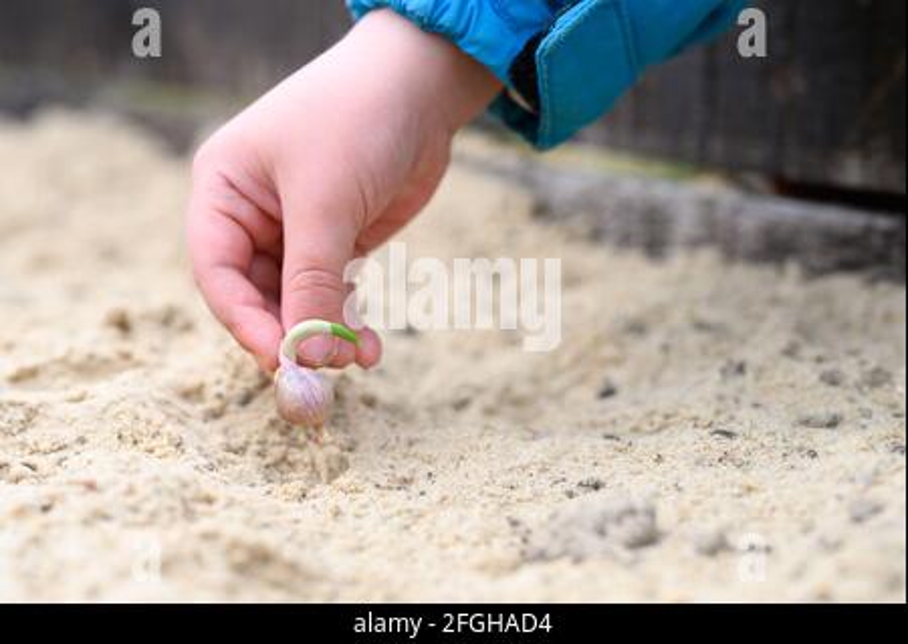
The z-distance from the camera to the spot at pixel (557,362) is 66.9 centimeters.
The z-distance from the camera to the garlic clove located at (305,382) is 53.0 centimeters.
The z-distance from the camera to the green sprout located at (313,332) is 53.0 centimeters.
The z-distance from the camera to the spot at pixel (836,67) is 71.6 centimeters.
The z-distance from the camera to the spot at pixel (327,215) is 54.1 centimeters.
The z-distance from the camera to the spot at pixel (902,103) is 69.0 centimeters.
